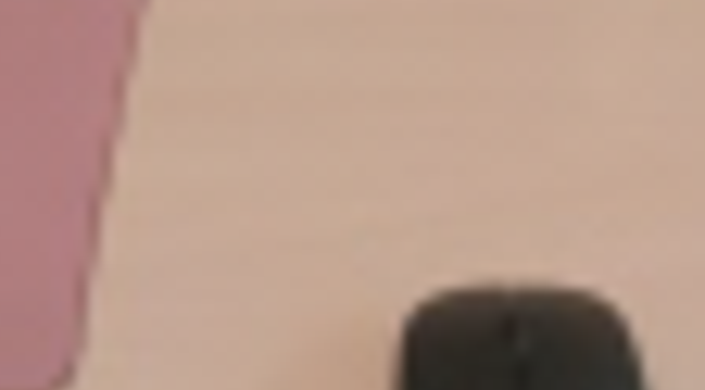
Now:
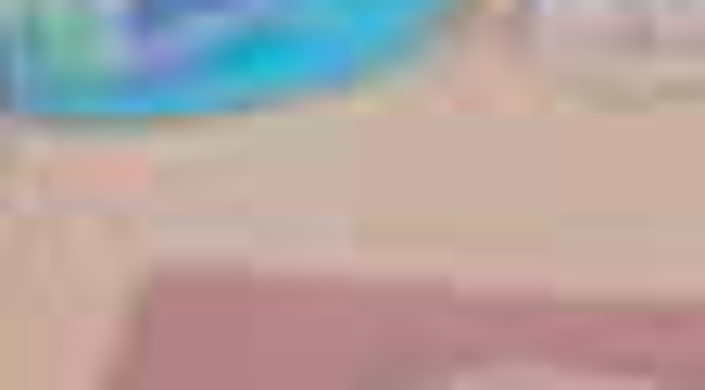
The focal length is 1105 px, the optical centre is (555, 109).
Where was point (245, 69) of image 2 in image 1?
out of view
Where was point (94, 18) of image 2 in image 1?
out of view
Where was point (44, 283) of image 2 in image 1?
out of view
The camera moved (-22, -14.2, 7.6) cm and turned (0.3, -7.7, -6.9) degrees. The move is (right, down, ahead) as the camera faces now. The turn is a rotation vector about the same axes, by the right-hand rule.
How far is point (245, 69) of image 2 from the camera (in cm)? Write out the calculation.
Same point in image 1: out of view, so can't triangulate
Estimated depth ≈ 39.8 cm
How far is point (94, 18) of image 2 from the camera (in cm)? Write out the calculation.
Same point in image 1: out of view, so can't triangulate
Estimated depth ≈ 36.1 cm
